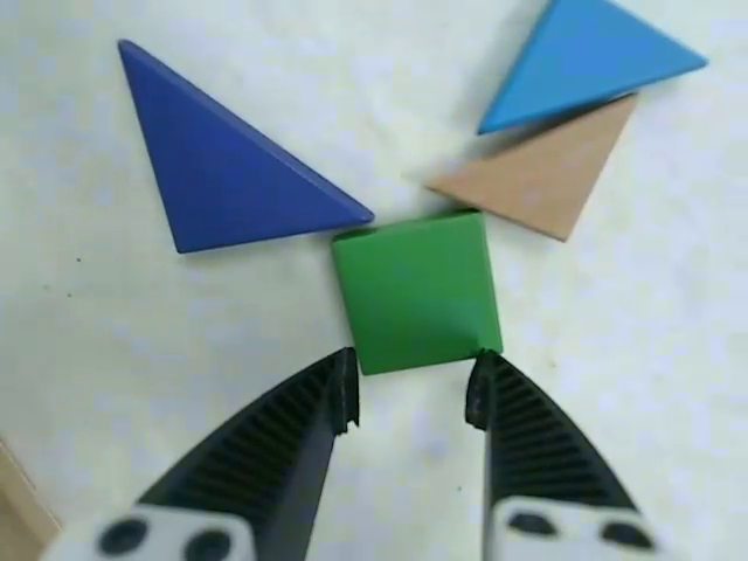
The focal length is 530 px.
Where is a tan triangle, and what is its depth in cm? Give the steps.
Position in the image: (545, 170)
Endpoints: (529, 137), (571, 232)
Span in the image = √((571 - 529)² + (232 - 137)²) = 104 px
Physical span ≈ 2.3 cm
Depth = focal length × physical span / span in the image = 530 × 2.3 / 104 = 11.7 cm
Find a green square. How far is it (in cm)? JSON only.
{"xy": [414, 292], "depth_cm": 12.3}
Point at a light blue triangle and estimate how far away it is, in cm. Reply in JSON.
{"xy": [584, 59], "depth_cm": 10.4}
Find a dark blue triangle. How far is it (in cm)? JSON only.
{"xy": [223, 170], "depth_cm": 11.7}
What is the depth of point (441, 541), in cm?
15.5
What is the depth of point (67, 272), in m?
0.137
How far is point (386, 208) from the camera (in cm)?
12.6
